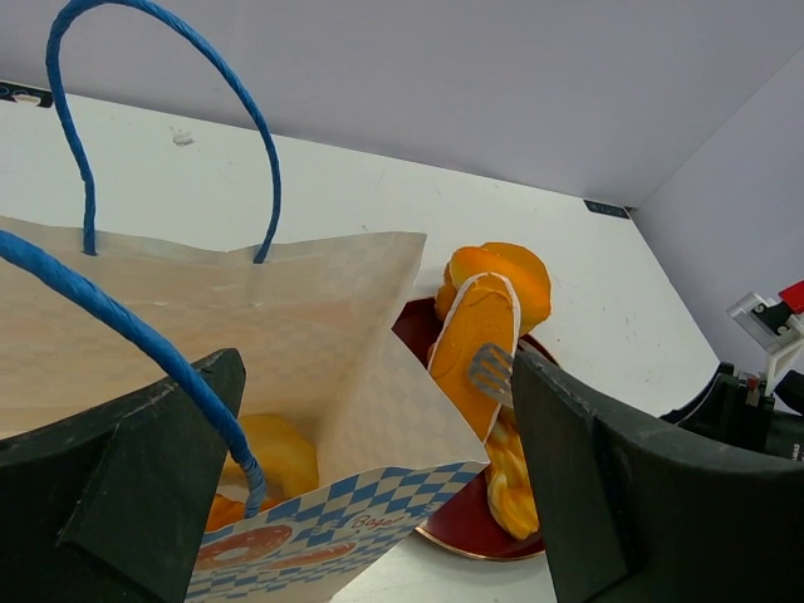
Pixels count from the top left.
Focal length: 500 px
Is the fingertip distance to the dark red round plate at column 461, row 526 shorter than 230 mm? (Y/N) Answer: N
